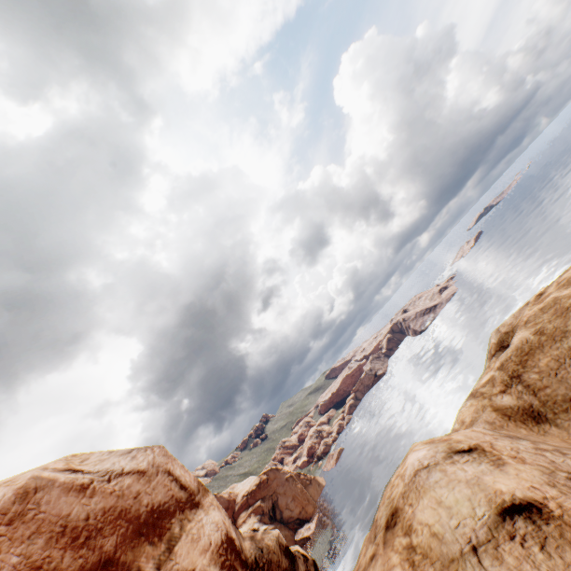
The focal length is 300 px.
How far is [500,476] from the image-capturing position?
2590 mm

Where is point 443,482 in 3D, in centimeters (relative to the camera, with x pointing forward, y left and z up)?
(286, -152, -191)

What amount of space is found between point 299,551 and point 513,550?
329cm

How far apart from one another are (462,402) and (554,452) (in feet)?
257

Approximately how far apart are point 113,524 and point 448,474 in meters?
3.28

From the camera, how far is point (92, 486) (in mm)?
3089

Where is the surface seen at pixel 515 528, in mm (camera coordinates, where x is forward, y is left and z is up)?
(2107, -1635, -1735)

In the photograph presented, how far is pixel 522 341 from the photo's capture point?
4.80m

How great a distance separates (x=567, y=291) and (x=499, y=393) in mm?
1850

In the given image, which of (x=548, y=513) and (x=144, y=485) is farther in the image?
(x=144, y=485)

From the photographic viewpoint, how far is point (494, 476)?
262cm

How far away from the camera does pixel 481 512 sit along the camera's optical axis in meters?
2.38

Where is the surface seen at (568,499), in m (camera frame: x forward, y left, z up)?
(2.18, -2.08, -1.58)

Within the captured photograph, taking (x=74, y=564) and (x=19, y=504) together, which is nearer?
(x=74, y=564)

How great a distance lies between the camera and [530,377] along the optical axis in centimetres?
432

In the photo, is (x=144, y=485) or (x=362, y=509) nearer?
(x=144, y=485)

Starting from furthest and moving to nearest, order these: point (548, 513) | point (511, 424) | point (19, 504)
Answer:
point (511, 424) → point (19, 504) → point (548, 513)

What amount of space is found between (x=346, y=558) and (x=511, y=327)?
257 ft

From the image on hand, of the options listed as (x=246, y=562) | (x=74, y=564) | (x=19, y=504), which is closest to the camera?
(x=74, y=564)

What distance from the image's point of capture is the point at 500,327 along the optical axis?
6271 mm

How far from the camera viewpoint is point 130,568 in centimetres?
258

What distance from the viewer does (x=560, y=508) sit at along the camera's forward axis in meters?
2.12

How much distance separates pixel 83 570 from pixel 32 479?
1.08 meters
